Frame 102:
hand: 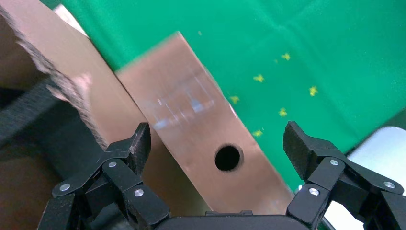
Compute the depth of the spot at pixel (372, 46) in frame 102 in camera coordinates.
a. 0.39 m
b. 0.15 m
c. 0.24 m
a
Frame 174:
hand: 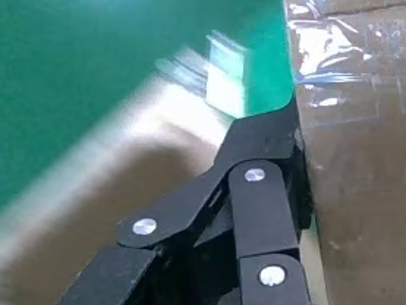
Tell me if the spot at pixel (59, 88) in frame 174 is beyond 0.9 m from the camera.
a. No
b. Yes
a
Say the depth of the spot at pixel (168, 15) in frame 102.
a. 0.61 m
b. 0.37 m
b
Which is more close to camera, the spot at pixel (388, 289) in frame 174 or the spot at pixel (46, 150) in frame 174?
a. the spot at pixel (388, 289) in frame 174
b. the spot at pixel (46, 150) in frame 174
a
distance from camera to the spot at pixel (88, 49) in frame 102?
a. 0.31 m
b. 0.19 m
a
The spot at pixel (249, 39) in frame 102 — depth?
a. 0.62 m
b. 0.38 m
b
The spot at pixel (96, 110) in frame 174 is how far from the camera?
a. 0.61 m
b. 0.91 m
a
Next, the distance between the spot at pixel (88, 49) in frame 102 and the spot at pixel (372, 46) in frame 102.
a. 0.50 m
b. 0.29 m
a
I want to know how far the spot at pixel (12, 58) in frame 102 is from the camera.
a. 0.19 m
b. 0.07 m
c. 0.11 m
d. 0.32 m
d
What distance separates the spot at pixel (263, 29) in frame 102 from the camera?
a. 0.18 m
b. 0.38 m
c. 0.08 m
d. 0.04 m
b
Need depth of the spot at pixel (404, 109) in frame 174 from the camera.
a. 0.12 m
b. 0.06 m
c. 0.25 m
a
